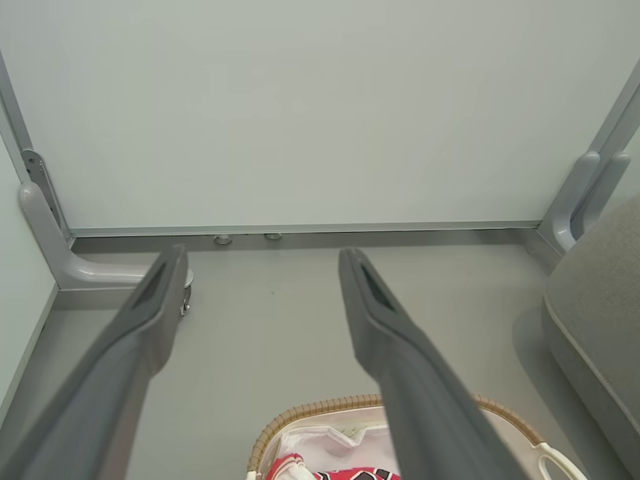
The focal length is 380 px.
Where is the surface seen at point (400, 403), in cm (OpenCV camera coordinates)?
(1.5, 3.1, 7.6)

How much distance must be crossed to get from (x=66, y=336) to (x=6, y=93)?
1.238ft

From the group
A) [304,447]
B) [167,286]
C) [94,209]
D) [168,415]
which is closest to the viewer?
[167,286]

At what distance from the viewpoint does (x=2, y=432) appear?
1.415 ft

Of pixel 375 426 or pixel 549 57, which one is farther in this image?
pixel 549 57

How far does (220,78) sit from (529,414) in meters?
0.662

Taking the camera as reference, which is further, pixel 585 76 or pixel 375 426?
pixel 585 76

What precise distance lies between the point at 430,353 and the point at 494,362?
26.11 inches

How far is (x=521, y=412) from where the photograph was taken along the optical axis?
60.1 centimetres

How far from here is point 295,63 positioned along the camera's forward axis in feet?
1.772

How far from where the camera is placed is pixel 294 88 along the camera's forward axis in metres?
0.563

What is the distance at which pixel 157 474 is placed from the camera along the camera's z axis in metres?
0.441

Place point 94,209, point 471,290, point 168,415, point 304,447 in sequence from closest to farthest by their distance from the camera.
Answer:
point 304,447
point 168,415
point 94,209
point 471,290

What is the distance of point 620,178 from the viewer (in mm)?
827

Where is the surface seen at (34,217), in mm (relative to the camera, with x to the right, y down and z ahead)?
(-375, -30, 447)

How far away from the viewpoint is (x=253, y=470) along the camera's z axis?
1.094 ft

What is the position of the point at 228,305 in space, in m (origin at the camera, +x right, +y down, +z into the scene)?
(-0.160, 0.115, 0.660)

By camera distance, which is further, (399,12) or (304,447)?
(399,12)

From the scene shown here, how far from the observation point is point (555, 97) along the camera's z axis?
677mm

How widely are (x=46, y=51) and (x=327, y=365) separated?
23.77 inches

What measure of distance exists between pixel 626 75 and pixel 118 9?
0.785 meters

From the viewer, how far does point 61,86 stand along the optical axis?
18.71 inches

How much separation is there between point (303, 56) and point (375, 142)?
0.189 metres
